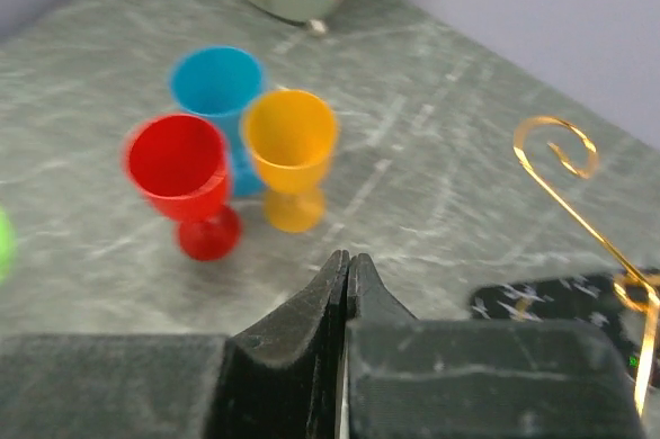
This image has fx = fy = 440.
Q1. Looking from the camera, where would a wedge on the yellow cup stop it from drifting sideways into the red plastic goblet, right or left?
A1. left

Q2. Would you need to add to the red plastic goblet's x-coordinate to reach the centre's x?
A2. yes

